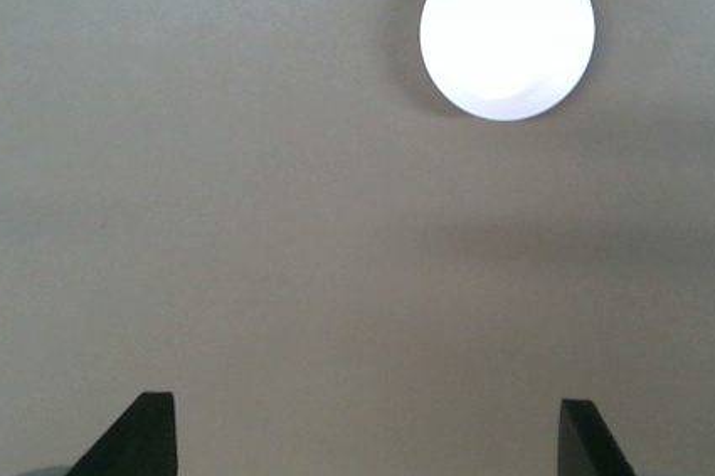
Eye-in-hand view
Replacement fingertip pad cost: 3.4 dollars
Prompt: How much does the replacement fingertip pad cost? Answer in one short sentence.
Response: The replacement fingertip pad costs 3.4 dollars.

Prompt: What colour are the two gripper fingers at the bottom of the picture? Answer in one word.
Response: Black

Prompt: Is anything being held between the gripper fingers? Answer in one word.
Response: No

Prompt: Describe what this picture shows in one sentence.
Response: A bright white round object sits near the top of a plain greyish-brown surface, with two dark gripper fingers poking in at the bottom.

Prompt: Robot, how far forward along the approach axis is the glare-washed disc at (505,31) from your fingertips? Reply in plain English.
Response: 34.1 cm ahead.

